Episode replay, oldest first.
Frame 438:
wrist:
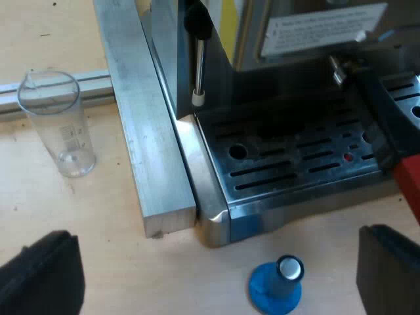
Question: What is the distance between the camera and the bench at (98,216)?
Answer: about 419 mm

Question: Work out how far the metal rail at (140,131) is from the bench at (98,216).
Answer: about 99 mm

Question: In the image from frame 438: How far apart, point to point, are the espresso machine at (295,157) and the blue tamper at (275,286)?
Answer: about 133 mm

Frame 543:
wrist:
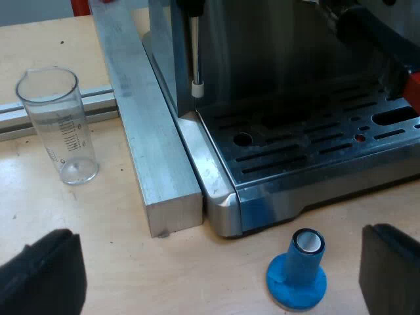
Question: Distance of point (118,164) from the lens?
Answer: about 444 mm

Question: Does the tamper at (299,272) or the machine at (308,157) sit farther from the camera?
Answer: the machine

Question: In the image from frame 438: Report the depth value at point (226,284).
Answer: about 392 mm

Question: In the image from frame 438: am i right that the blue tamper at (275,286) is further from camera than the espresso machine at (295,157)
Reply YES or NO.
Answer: NO

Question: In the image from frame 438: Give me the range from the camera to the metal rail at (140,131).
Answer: about 416 mm

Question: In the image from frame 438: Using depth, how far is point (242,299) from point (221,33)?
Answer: about 258 mm

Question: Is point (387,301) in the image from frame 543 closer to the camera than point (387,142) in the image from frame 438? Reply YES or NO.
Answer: YES

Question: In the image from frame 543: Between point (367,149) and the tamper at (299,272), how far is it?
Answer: about 147 mm

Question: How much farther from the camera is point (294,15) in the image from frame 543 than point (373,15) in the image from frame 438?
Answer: 153 mm

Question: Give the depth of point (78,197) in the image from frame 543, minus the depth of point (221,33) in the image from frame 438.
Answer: 180 mm

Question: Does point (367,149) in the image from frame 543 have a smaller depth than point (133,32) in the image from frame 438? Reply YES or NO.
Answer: YES

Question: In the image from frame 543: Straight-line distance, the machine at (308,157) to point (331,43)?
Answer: about 131 mm

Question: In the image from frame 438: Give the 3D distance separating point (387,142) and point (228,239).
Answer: about 195 mm

